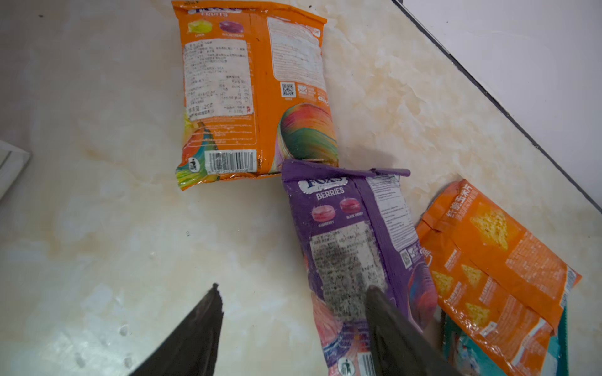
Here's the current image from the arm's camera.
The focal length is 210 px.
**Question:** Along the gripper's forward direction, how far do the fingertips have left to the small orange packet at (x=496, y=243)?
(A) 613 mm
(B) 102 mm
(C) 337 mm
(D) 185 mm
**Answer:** B

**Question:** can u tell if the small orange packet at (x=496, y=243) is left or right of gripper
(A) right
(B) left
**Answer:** A

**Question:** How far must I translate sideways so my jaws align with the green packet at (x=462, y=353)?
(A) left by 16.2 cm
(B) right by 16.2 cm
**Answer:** B

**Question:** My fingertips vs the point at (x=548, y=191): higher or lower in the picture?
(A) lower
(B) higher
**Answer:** A

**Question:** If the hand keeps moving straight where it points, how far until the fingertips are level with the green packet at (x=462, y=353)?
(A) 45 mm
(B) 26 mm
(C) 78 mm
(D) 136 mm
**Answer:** A

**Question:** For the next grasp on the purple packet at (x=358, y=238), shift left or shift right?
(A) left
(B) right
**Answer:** B

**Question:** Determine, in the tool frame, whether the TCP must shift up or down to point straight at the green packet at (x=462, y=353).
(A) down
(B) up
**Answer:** A

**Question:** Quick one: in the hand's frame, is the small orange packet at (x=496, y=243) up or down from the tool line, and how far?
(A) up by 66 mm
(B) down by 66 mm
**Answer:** B

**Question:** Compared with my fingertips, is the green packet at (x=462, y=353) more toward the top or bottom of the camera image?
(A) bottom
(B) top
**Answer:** A

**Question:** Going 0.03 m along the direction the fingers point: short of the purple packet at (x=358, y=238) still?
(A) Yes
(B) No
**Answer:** A

